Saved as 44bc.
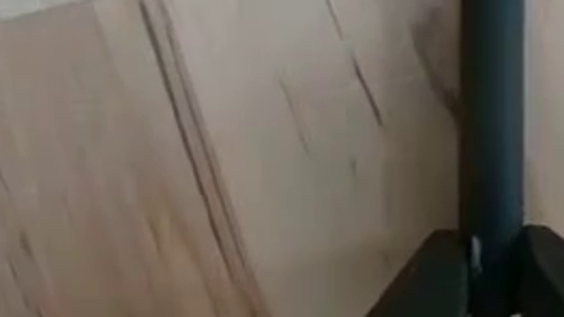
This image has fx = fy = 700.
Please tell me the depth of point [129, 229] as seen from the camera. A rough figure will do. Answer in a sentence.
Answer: Relative to the camera, point [129, 229] sits at a depth of 9 cm.
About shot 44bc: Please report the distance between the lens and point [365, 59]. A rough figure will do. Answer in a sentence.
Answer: The distance between the lens and point [365, 59] is 9 cm.
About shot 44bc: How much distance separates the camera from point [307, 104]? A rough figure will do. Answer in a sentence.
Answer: The range from the camera to point [307, 104] is 9 cm.
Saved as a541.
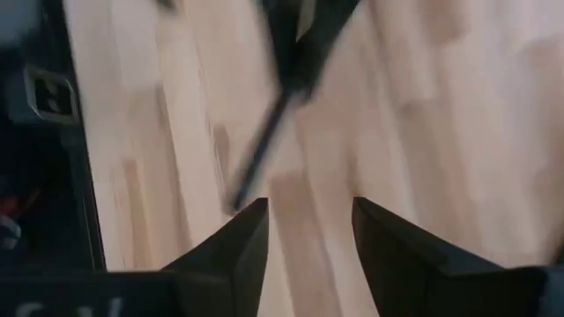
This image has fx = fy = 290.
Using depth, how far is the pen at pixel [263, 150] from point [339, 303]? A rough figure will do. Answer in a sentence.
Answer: Between the pen at pixel [263, 150] and point [339, 303], the distance is 16 cm.
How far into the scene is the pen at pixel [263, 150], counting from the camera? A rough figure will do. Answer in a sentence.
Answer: Along the camera's viewing axis, the pen at pixel [263, 150] is 28 cm out.
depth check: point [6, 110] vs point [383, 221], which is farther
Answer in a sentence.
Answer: Of point [6, 110] and point [383, 221], the more remote from the camera is point [6, 110].
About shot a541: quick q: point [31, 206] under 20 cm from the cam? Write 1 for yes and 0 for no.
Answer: 0
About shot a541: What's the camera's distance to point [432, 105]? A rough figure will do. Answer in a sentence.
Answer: The camera depth at point [432, 105] is 27 cm.
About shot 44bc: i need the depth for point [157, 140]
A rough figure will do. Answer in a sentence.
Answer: The camera sees point [157, 140] at a depth of 9 cm.
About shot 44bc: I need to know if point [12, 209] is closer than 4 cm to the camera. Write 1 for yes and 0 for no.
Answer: 0
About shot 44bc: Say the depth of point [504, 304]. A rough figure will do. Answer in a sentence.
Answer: The image puts point [504, 304] at a depth of 9 cm.
